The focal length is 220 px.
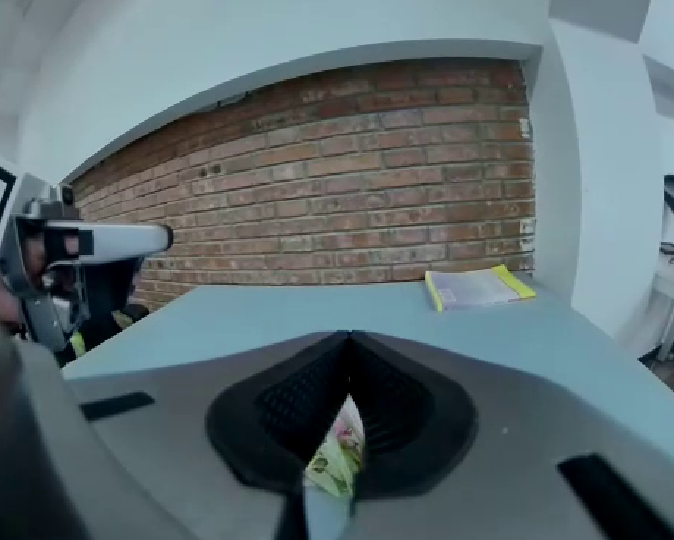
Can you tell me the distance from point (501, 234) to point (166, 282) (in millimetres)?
1398

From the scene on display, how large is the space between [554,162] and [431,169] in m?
0.354

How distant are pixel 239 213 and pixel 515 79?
3.334ft

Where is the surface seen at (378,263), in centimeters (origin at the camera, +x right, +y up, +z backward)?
(13.1, 1.9, -68.9)

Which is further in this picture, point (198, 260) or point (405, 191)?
point (198, 260)

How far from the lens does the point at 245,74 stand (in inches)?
17.26

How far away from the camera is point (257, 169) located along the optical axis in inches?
26.18

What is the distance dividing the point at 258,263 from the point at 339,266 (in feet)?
0.973

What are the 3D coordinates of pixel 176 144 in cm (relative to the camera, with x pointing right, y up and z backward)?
(-66.6, 47.3, -69.9)

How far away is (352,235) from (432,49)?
57.9 centimetres

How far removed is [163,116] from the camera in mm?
564

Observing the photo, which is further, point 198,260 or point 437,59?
point 198,260

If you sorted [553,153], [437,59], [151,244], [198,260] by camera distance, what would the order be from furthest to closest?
[198,260]
[437,59]
[553,153]
[151,244]

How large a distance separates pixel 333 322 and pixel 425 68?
2.470 ft

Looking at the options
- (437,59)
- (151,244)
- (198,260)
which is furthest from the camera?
(198,260)

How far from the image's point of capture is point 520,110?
16.57 inches

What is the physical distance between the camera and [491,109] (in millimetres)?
445

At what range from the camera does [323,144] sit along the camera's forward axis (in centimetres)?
59.4

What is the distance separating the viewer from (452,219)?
59.2cm

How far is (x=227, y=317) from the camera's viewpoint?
0.606 m

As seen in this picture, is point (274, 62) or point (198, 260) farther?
point (198, 260)

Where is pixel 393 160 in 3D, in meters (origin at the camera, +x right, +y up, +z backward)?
(0.162, 0.311, -0.569)

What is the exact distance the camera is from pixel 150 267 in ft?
3.145
